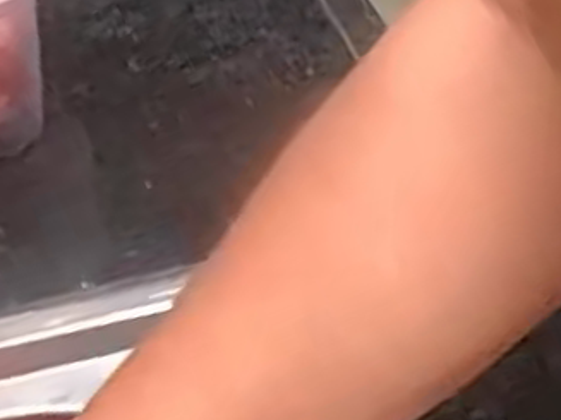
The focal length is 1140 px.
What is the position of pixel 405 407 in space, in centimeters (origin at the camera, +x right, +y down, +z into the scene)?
(3.5, 5.5, 32.9)

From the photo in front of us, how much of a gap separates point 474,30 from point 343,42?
244 mm

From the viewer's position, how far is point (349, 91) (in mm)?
322

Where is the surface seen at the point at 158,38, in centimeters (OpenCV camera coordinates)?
(-5.9, -8.3, 54.7)

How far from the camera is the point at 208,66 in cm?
53.6

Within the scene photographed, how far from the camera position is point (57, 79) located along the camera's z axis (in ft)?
1.699

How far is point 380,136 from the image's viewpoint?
1.020 ft

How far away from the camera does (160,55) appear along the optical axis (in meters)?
0.540

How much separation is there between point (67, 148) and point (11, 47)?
0.235 feet

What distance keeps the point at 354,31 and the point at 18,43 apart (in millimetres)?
178

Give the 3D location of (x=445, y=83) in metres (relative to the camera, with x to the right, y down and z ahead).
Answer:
(0.043, -0.034, 0.310)

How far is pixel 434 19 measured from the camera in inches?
12.40

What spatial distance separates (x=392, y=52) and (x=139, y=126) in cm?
21.5

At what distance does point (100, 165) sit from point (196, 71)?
0.065 meters

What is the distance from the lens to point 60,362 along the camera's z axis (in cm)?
42.1

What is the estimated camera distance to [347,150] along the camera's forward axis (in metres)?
0.313

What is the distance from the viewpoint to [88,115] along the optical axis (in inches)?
20.11
